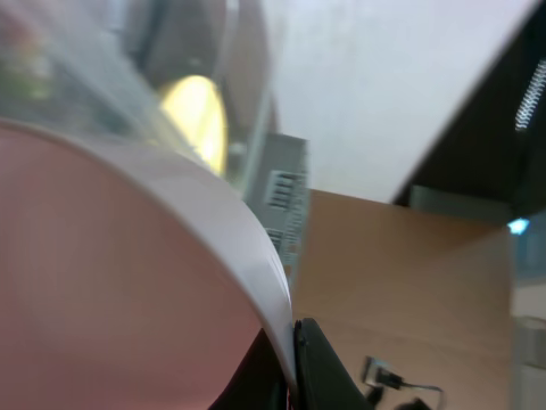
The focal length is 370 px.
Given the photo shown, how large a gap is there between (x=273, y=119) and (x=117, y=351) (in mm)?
706

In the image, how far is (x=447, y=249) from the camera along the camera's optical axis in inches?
47.27

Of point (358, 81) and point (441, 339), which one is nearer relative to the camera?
point (358, 81)

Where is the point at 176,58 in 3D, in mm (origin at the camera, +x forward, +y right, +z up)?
(314, -81, 123)

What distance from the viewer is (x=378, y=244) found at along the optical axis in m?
1.209

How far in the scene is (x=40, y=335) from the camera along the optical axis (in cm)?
12.8

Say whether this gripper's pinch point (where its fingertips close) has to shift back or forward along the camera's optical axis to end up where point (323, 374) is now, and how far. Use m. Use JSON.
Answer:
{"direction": "back", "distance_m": 0.032}

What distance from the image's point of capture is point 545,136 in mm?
951

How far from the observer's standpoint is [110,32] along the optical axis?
0.741ft

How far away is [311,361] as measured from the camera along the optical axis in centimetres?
6.7

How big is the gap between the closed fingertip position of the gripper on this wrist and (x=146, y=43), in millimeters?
244

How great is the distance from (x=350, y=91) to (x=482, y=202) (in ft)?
2.748

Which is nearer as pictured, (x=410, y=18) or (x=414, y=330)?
(x=410, y=18)

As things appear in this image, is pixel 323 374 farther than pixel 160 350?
No

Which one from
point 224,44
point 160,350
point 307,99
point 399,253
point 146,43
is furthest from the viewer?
point 399,253

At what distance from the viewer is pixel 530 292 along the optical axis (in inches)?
69.01

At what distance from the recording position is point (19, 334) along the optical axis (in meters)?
0.125

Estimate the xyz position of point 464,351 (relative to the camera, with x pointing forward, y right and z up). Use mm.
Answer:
(1106, 590, -450)

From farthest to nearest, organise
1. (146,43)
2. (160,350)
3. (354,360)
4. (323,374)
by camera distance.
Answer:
1. (354,360)
2. (146,43)
3. (160,350)
4. (323,374)

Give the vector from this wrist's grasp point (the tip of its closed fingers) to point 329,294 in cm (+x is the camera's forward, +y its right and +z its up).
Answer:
(106.8, 17.6, -24.8)

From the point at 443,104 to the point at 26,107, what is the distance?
670 mm

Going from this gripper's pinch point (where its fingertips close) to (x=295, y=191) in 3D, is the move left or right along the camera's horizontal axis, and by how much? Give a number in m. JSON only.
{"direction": "right", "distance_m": 0.033}

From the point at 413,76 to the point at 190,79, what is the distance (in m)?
0.447

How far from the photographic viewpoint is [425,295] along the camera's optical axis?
3.792 ft

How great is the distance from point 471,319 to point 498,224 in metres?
0.338

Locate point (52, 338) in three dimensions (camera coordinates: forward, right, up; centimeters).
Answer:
(13.0, -7.6, -4.6)

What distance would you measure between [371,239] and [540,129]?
0.564 metres
